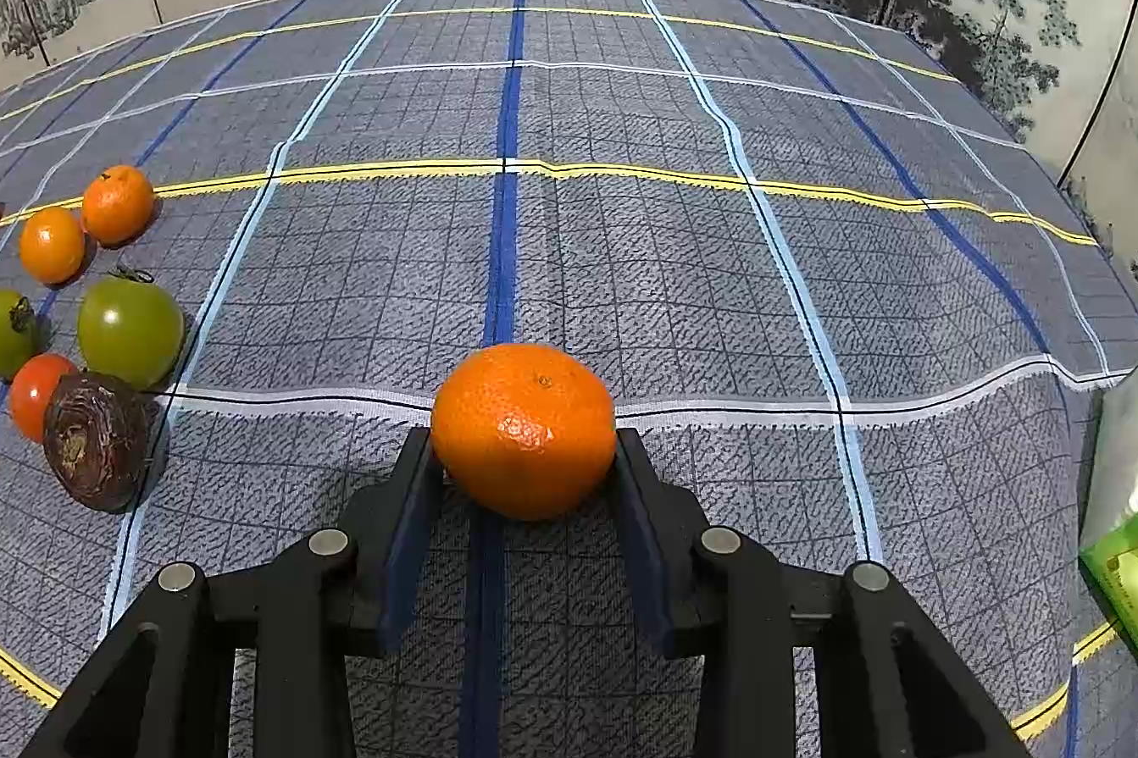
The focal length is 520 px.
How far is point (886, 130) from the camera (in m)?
0.244
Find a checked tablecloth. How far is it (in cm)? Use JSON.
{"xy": [694, 259], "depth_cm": 17.0}
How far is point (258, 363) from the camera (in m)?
0.145
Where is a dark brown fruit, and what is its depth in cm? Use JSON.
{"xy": [97, 440], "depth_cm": 10.0}
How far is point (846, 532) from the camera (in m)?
0.108
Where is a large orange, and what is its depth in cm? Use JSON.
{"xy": [524, 428], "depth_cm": 9.9}
